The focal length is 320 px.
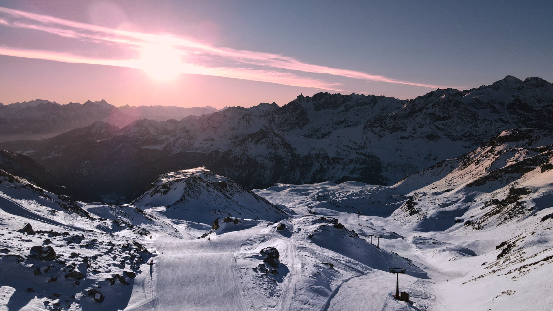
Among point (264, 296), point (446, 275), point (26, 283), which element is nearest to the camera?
point (26, 283)

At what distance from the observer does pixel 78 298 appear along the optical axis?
24219 millimetres

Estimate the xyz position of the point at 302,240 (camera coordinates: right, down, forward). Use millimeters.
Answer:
(4564, 15161, 56469)

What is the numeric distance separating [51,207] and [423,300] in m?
54.8

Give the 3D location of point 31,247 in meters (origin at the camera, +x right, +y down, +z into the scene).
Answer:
(-21.54, 8.07, 27.80)

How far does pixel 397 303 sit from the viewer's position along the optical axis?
31.0 m

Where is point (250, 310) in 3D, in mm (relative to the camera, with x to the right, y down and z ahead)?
(-2255, 13283, 26984)

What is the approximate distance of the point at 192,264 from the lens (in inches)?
1420

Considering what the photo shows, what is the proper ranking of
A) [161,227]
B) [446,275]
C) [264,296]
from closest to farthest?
[264,296]
[446,275]
[161,227]

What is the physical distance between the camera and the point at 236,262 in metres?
37.5

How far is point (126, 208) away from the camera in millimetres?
79188

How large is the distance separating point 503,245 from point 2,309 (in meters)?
66.5

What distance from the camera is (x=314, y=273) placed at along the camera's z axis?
36.7 meters

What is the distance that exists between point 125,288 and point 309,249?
28.5 m

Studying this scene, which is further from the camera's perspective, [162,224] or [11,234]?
[162,224]

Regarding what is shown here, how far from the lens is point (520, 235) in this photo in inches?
2087

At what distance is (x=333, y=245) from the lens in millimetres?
55812

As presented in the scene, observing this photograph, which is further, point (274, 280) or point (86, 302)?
point (274, 280)

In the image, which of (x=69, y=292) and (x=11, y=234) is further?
(x=11, y=234)

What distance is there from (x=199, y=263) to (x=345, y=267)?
20.0m

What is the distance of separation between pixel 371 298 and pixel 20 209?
148ft

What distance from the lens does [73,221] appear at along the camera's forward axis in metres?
47.2

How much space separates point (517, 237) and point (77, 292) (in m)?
62.1
